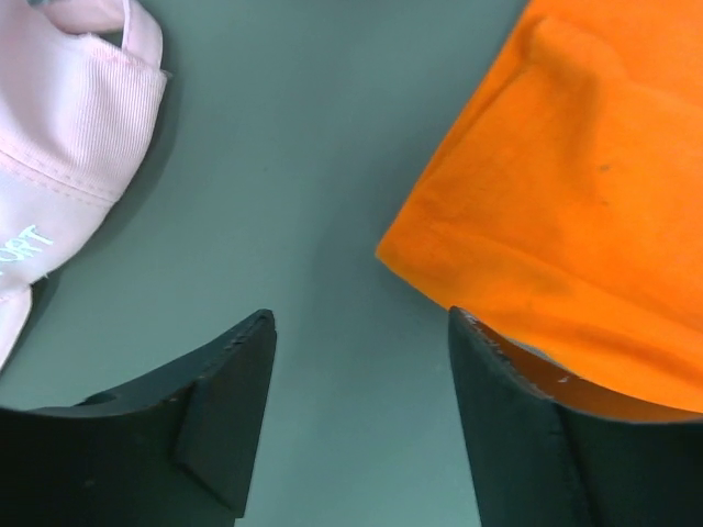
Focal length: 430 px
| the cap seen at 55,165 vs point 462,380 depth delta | 1.1in |
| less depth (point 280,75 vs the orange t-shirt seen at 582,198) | The orange t-shirt seen at 582,198 |
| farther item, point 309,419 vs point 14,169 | Point 309,419 |
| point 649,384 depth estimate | 6.3in |
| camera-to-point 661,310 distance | 6.2in |
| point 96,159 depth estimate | 6.5in |
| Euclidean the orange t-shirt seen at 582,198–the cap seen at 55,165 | 7.7in |
